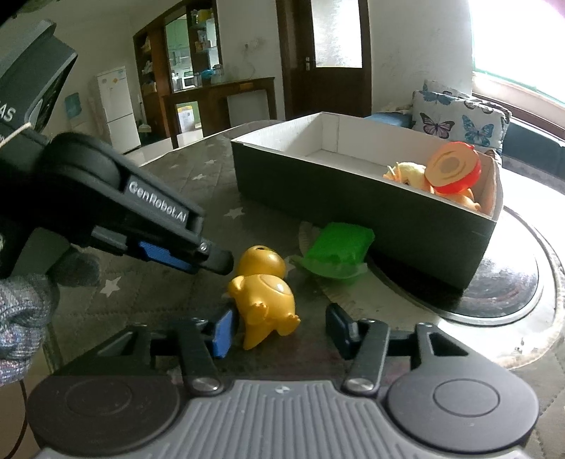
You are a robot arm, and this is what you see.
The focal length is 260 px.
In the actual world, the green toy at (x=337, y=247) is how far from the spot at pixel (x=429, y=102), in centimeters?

Estimated: 156.6 centimeters.

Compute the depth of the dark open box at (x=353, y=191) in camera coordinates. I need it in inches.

Approximately 7.9 inches.

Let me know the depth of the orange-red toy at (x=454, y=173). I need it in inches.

Somewhere near 7.3 inches.

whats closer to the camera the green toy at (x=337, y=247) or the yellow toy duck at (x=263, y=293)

The yellow toy duck is nearer.

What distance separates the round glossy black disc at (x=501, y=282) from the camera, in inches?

That's 6.9 inches.

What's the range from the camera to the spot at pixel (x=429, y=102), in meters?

That's 1.208 meters.

